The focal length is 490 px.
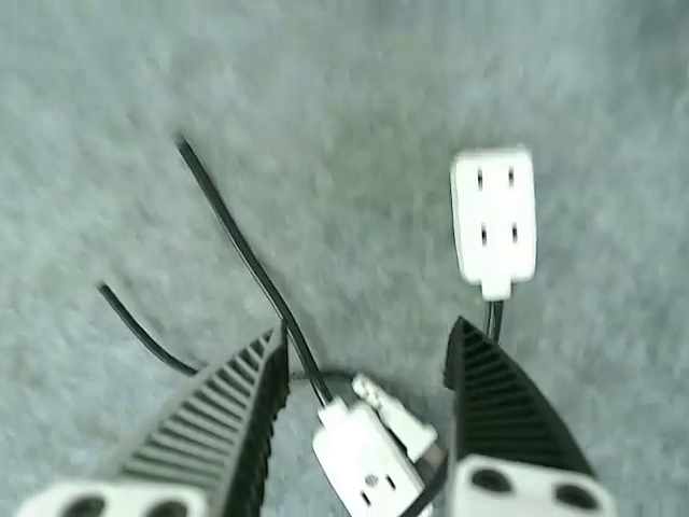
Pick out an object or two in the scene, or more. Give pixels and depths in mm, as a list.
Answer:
- white outlet socket [494,221]: 187 mm

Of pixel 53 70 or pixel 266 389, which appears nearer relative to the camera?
pixel 266 389

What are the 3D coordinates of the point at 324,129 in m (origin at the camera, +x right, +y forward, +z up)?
(-0.004, 0.209, 0.053)

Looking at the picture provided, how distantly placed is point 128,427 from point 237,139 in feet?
0.44

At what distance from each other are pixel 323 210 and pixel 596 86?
120 mm

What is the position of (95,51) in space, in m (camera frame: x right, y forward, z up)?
(-0.105, 0.218, 0.090)

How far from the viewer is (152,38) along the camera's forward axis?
21.4cm

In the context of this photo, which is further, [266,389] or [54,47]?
[54,47]

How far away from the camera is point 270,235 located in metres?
0.21

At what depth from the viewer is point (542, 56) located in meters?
0.20

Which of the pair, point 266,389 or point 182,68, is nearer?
point 266,389

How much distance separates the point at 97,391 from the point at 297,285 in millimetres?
99

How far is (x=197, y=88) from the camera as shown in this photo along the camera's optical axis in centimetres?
21.4

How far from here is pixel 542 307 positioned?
0.20 metres

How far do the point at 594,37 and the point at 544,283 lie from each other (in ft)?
0.33

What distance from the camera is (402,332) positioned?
0.673ft

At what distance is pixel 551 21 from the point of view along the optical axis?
7.83 inches

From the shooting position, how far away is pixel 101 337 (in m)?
0.21
